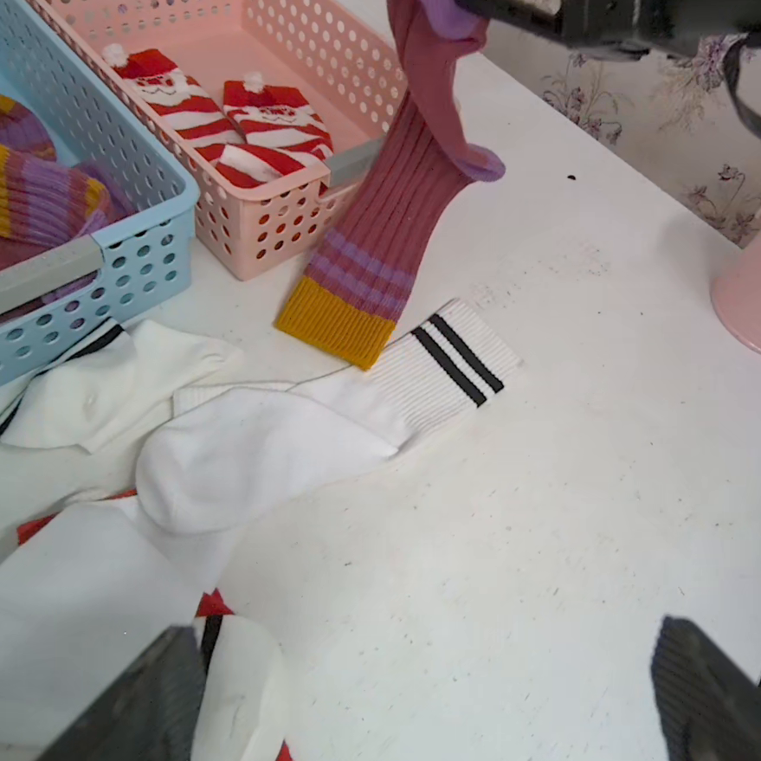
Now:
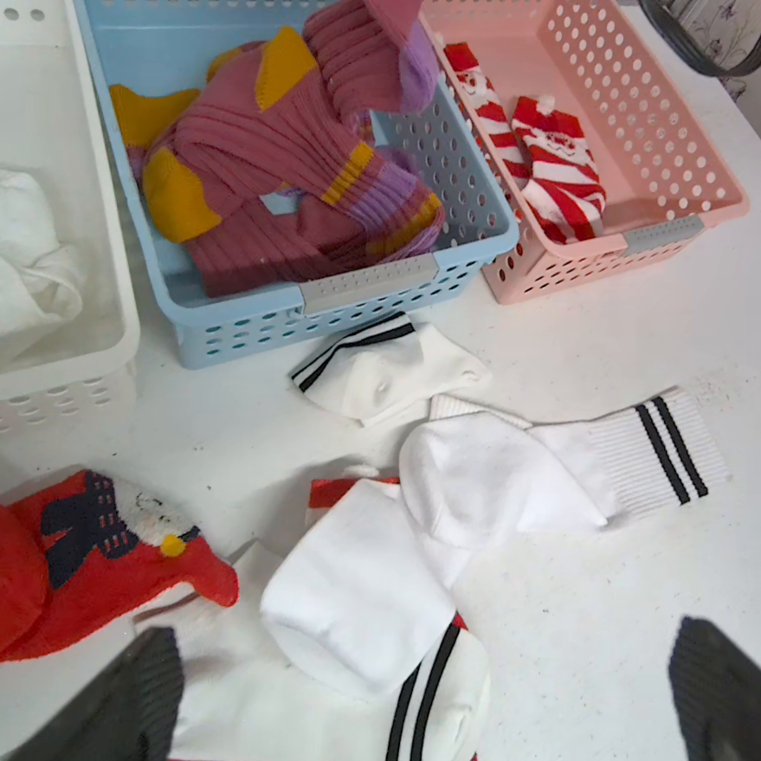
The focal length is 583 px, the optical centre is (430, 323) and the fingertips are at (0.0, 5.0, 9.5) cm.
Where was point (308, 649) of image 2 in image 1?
[22, 718]
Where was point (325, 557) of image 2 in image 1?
[17, 600]
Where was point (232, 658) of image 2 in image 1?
out of view
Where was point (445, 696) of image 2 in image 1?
[213, 696]
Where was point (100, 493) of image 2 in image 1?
out of view
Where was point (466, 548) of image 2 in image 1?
[224, 531]
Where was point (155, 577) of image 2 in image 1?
out of view
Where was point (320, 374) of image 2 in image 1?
[15, 413]
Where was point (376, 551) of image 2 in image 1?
[89, 572]
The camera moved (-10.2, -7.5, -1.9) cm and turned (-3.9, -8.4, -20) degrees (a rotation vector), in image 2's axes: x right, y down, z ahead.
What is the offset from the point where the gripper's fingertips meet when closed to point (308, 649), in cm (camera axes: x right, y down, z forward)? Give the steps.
In image 1: (22, 718)
Lens distortion: small
With the camera's turn undone = (22, 718) rotated by (3.9, 8.4, 20) degrees = (61, 503)
Disparity in x = 61 − 308 = -247 px
Pixels from centre = 61 − 430 = -369 px
Depth = (focal length × move right − pixels from centre × move ahead) ÷ disparity = (583 × (-10.2) − (-369) × (-1.9)) ÷ (-247) = (-5946.6 − 701.1) ÷ (-247) = -6647.7 ÷ (-247) = 26.9 cm
Right of the camera ≈ -5.6 cm
Down from the camera ≈ 14.1 cm
From the fingertips = (right, down, depth) − fingertips = (-5.6, 14.1, 26.9) − (0.0, 5.0, 9.5) = (-5.6, 9.1, 17.4) cm
Between the fingers? no
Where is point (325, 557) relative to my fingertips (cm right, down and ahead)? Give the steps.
In image 1: (17, 600)
Lens distortion: small
With the camera's turn undone = (17, 600) rotated by (3.9, 8.4, 20) degrees = (86, 406)
Disparity in x = 86 − 325 = -239 px
Pixels from centre = 86 − 430 = -344 px
Depth = (focal length × move right − pixels from centre × move ahead) ÷ disparity = (583 × (-10.2) − (-344) × (-1.9)) ÷ (-239) = (-5946.6 − 653.6) ÷ (-239) = -6600.2 ÷ (-239) = 27.6 cm
Right of the camera ≈ -5.0 cm
Down from the camera ≈ 10.4 cm
From the fingertips = (right, down, depth) − fingertips = (-5.0, 10.4, 27.6) − (0.0, 5.0, 9.5) = (-5.0, 5.4, 18.1) cm
Between the fingers? no
